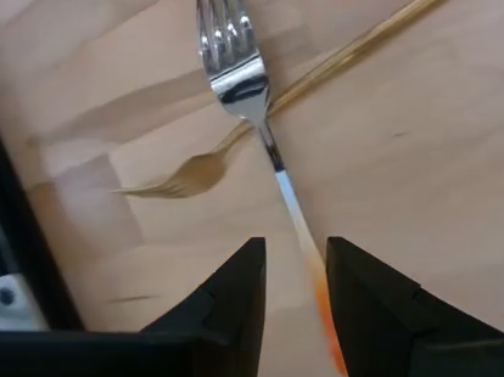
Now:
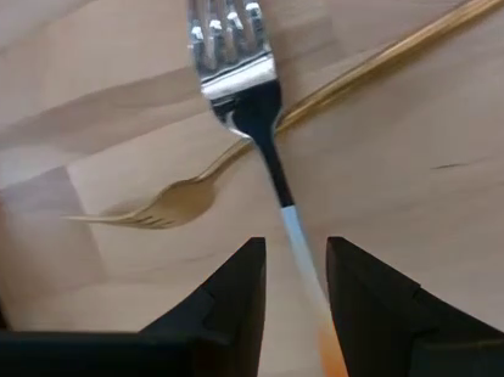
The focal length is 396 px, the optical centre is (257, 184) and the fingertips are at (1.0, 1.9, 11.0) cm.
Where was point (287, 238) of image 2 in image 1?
[282, 197]
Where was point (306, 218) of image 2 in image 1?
[296, 180]
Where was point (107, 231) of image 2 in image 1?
[142, 203]
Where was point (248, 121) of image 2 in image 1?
[247, 108]
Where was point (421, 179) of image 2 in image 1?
[382, 145]
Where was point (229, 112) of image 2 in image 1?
[232, 102]
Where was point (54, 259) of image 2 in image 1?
[100, 228]
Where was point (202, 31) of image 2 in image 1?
[208, 40]
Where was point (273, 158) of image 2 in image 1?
[267, 135]
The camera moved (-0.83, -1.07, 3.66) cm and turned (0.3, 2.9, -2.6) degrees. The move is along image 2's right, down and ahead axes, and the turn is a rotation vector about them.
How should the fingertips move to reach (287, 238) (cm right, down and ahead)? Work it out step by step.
Same point in image 1: (282, 197)
Lens distortion: small
Without the rotation = (282, 197) rotated by (-0.3, -2.9, 2.6) degrees = (261, 200)
Parallax in y = 200 - 238 = -38 px
Pixels from centre = 200 - 184 = 16 px
Depth = (focal length · move down - pixels from centre · move ahead) / parallax = (396 · (-1.07) - 16 · 3.66) / (-38) = (-423.72 - 58.56) / (-38) = -482.28 / (-38) = 12.7 cm
Right of the camera = (x - centre x) · depth / focal length = (287 - 257) · 12.7 / 396 = 1.0 cm
Down from the camera = (y - centre y) · depth / focal length = (238 - 184) · 12.7 / 396 = 1.7 cm
From the fingertips = (right, down, depth) - fingertips = (1.0, 1.7, 12.7) - (1.0, 1.9, 11.0) = (0.0, -0.2, 1.7) cm
Would the fingertips close on that exact spot? no
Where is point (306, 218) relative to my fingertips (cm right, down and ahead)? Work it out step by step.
Same point in image 1: (296, 180)
Lens distortion: small
Without the rotation = (296, 180) rotated by (-0.3, -2.9, 2.6) degrees = (276, 183)
Parallax in y = 183 - 218 = -35 px
Pixels from centre = 183 - 184 = -1 px
Depth = (focal length · move down - pixels from centre · move ahead) / parallax = (396 · (-1.07) - (-1) · 3.66) / (-35) = (-423.72 - (-3.66)) / (-35) = -420.06 / (-35) = 12.0 cm
Right of the camera = (x - centre x) · depth / focal length = (306 - 257) · 12.0 / 396 = 1.5 cm
Down from the camera = (y - centre y) · depth / focal length = (218 - 184) · 12.0 / 396 = 1.0 cm
From the fingertips = (right, down, depth) - fingertips = (1.5, 1.0, 12.0) - (1.0, 1.9, 11.0) = (0.5, -0.9, 1.0) cm
Would the fingertips close on that exact spot? maybe
